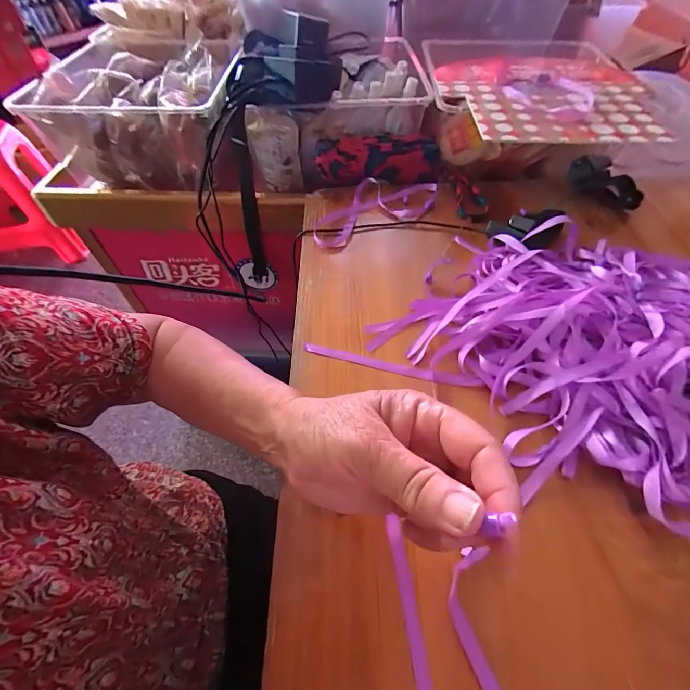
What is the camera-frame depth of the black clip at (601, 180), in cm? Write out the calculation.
Edge pixels: (570, 164), (643, 198)
Real size across the line of sight ≈ 11.3 cm
Apparent size = √((643 − 570)² + (198 − 164)²) = 81 px
Focal length ≈ 360 px
Depth = focal length × real size / apparent size = 360 × 11.3 / 81 = 50.2 cm
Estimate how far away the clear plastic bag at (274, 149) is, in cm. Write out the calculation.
Edge pixels: (269, 106), (277, 192)
Real size across the line of sight ≈ 13.6 cm
Apparent size = √((277 − 269)² + (192 − 106)²) = 86 px
Depth = focal length × real size / apparent size = 360 × 13.6 / 86 = 56.9 cm
